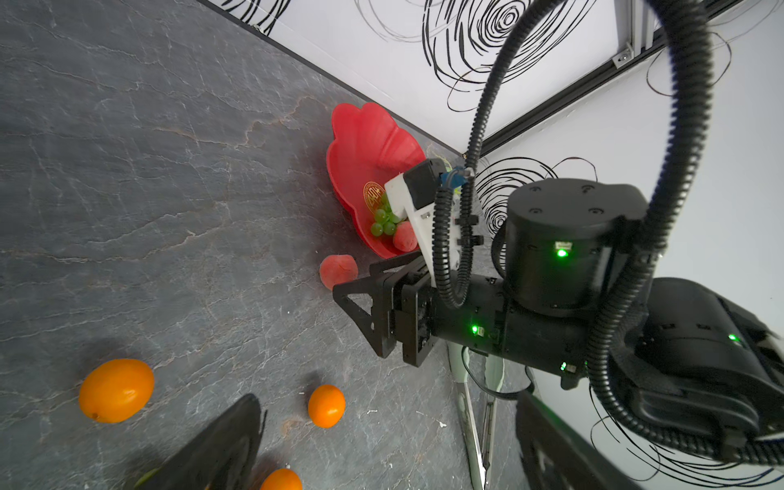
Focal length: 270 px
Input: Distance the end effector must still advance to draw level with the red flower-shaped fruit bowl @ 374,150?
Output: Approx. 414 mm.
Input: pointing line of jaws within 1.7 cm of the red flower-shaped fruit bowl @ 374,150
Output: no
